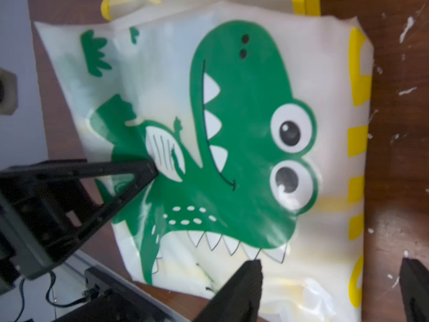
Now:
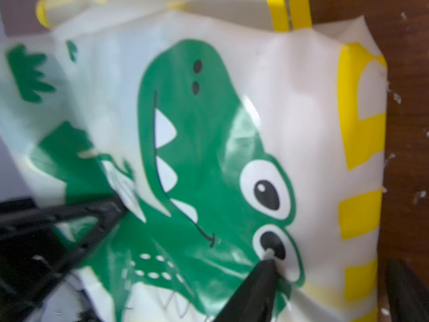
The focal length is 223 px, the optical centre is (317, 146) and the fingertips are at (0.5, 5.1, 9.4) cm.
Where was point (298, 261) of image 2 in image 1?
[312, 181]
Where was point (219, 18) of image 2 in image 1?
[264, 7]
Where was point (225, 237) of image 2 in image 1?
[247, 178]
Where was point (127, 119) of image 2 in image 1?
[178, 84]
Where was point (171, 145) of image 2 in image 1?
[216, 100]
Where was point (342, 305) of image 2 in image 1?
[345, 208]
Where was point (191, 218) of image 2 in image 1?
[217, 167]
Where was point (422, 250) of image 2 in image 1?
[396, 177]
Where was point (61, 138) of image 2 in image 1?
[113, 108]
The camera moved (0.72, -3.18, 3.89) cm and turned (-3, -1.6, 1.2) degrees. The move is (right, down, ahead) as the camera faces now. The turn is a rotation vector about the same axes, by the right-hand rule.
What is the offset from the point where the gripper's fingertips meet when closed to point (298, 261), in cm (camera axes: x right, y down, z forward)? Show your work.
Match in image 1: (312, 181)
Lens distortion: small
Corrected for the turn = (312, 181) rotated by (3, 1.6, -1.2) degrees = (319, 169)
Disparity in y = 169 - 261 = -92 px
Pixels from centre = 169 - 146 = 23 px
Depth = (focal length * move down - pixels from centre * move ahead) / disparity = (223 * (-3.18) - 23 * 3.89) / (-92) = (-709.14 - 89.47) / (-92) = -798.61 / (-92) = 8.7 cm
Right of the camera ~ -0.8 cm
Down from the camera ~ 4.2 cm
From the fingertips = (right, down, depth) - fingertips = (-0.8, 4.2, 8.7) - (0.5, 5.1, 9.4) = (-1.3, -0.9, -0.7) cm
Between the fingers? maybe
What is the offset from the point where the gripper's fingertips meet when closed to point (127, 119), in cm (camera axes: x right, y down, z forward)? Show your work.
Match in image 1: (178, 84)
Lens distortion: small
Corrected for the turn = (178, 84) rotated by (3, 1.6, -1.2) degrees = (183, 75)
Disparity in x = 183 - 127 = 56 px
Pixels from centre = 183 - 317 = -134 px
Depth = (focal length * move right - pixels from centre * move ahead) / disparity = (223 * 0.72 - (-134) * 3.89) / 56 = (160.56 - (-521.26)) / 56 = 681.82 / 56 = 12.2 cm
Right of the camera = (x - centre x) * depth / focal length = (127 - 317) * 12.2 / 223 = -10.4 cm
Down from the camera = (y - centre y) * depth / focal length = (119 - 146) * 12.2 / 223 = -1.5 cm
From the fingertips = (right, down, depth) - fingertips = (-10.4, -1.5, 12.2) - (0.5, 5.1, 9.4) = (-10.9, -6.6, 2.8) cm
Between the fingers? no
